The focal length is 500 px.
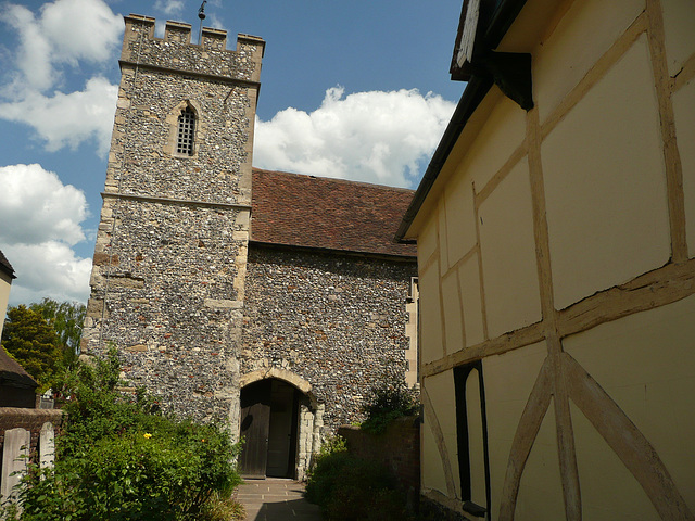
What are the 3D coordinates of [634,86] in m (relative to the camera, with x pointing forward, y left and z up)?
(2.59, -1.47, 0.89)

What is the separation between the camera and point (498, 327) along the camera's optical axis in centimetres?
429

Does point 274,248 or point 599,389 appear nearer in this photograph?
point 599,389

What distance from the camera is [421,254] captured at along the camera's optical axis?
7.38m

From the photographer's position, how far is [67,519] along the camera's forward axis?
4266 millimetres

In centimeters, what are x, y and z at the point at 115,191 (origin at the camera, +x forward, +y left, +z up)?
(1108, 510, 152)

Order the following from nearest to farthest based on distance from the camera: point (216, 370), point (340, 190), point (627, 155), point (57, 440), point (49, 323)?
point (627, 155) < point (57, 440) < point (216, 370) < point (340, 190) < point (49, 323)

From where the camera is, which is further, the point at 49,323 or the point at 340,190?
the point at 49,323

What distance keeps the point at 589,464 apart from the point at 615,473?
244mm

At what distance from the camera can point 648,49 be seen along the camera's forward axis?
8.20 ft

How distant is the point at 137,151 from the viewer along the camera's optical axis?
1152 cm

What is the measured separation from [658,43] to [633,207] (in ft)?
2.59

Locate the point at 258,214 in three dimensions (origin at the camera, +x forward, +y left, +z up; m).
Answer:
(13.25, 2.33, 1.21)

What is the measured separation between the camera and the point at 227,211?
11570 millimetres

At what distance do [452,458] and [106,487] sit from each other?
11.5ft

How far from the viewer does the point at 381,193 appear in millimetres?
15938

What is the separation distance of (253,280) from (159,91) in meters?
5.03

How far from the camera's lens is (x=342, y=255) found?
12555 millimetres

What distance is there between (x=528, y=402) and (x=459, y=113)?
2.61m

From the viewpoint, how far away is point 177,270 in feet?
35.8

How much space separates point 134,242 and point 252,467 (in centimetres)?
594

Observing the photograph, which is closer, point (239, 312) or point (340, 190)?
point (239, 312)

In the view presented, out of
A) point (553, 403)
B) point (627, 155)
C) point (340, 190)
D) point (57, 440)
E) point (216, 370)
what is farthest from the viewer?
point (340, 190)
